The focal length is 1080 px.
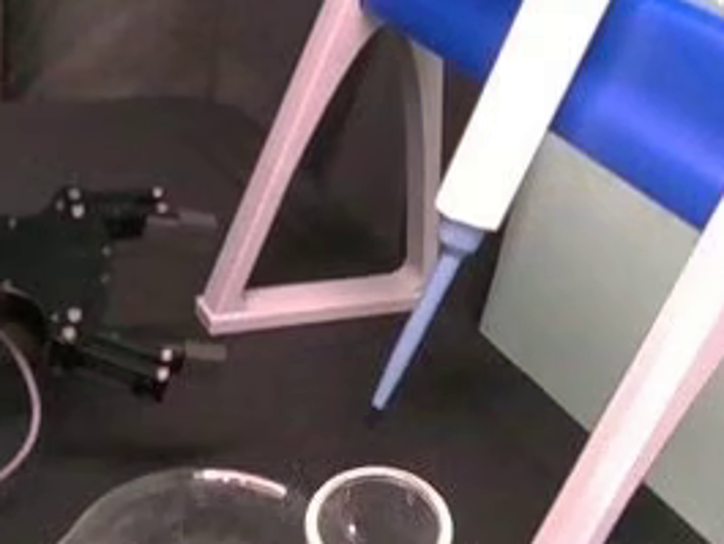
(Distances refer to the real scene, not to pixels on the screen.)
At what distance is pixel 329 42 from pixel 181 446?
0.748 ft

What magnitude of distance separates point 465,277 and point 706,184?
1.934ft

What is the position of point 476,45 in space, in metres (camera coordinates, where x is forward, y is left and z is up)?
(0.495, -0.052, 0.104)

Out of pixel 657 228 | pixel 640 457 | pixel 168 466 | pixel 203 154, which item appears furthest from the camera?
pixel 657 228

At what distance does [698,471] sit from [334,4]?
588mm

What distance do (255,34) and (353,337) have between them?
1.221 feet

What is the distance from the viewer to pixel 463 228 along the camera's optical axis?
0.46 metres

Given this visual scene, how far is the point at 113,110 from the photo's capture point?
2.930 feet

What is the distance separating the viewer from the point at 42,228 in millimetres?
470

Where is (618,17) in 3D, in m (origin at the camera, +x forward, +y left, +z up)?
(0.432, -0.101, 0.101)

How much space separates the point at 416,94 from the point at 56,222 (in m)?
0.24

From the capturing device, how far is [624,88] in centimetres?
42.7

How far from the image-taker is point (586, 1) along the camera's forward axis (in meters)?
0.42

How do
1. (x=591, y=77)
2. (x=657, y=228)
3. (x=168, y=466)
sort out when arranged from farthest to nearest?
(x=657, y=228) → (x=168, y=466) → (x=591, y=77)

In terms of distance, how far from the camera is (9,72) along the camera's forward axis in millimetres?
868

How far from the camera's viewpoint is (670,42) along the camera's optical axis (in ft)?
1.35

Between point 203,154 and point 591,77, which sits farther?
point 203,154

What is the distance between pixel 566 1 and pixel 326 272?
1.136 ft

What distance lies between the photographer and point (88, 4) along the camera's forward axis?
34.11 inches

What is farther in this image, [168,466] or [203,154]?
[203,154]

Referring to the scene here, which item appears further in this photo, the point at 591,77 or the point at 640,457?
the point at 591,77

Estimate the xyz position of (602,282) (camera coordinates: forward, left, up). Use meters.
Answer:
(1.012, -0.219, -0.009)

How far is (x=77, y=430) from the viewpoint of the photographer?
54.2 cm
